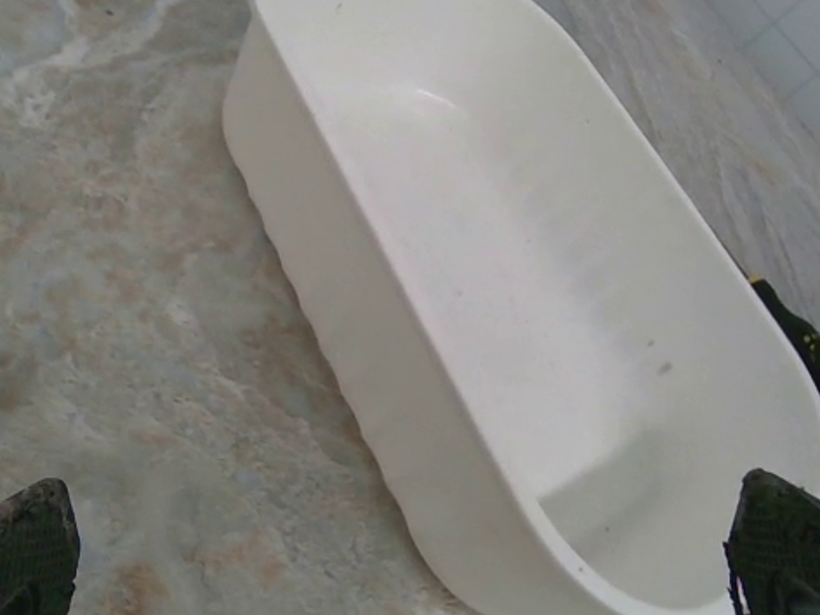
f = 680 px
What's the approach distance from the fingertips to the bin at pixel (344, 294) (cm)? 10.3
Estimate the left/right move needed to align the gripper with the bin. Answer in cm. 1.6 to the left
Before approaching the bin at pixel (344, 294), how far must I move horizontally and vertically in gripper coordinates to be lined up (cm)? 1.6 to the left, 2.1 down
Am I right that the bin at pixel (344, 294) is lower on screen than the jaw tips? no
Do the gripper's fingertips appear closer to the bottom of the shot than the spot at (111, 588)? no
